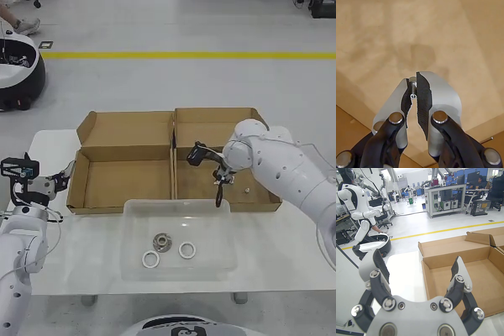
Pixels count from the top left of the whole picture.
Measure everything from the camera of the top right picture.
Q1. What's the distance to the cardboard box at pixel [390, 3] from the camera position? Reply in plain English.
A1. The cardboard box at pixel [390, 3] appears at a camera distance of 116 mm.

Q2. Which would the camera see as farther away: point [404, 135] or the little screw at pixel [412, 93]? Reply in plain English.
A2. Seen from the camera, of point [404, 135] and the little screw at pixel [412, 93] the further one is the little screw at pixel [412, 93].

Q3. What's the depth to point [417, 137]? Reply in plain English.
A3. The camera sees point [417, 137] at a depth of 209 mm.

